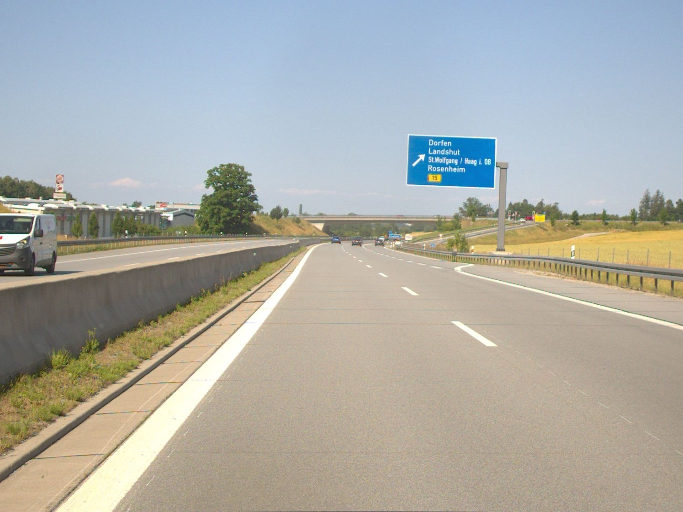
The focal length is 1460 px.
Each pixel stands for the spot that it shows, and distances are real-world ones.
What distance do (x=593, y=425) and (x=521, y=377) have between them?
3.82 metres

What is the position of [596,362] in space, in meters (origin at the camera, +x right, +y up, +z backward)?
(3.12, -1.29, -17.86)

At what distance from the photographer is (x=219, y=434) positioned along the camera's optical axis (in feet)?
36.8

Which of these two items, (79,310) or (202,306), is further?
(202,306)

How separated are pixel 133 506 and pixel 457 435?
369 centimetres

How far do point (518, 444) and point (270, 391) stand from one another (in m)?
3.94

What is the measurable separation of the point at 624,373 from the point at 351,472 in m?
7.61

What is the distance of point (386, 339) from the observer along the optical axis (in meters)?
21.2

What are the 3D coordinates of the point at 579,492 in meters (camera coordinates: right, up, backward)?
(1.43, -1.41, -8.80)

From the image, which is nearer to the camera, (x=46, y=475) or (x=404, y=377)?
(x=46, y=475)

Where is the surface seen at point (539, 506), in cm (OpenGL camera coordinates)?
(112, -141, -826)

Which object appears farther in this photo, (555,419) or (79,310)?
(79,310)

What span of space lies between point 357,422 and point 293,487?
125 inches

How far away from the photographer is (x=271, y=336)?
71.3 feet

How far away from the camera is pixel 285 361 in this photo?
57.3 ft

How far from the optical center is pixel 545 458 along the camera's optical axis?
10.1m

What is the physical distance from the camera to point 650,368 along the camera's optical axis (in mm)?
17043

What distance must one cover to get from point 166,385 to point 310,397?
1941mm

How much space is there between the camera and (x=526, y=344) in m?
20.6

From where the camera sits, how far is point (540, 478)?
9203 mm

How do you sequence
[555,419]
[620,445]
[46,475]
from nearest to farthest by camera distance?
[46,475]
[620,445]
[555,419]

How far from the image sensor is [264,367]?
1668 centimetres

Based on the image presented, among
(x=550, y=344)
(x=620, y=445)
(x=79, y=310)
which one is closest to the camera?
(x=620, y=445)
